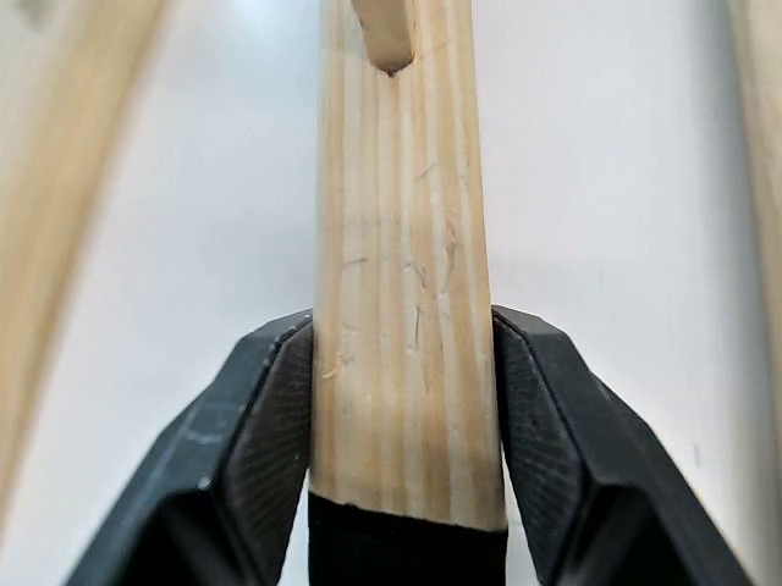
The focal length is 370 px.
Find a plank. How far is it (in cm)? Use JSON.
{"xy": [406, 436], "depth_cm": 7.5}
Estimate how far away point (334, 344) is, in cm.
8.2
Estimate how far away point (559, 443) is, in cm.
5.7
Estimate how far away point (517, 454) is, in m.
0.072
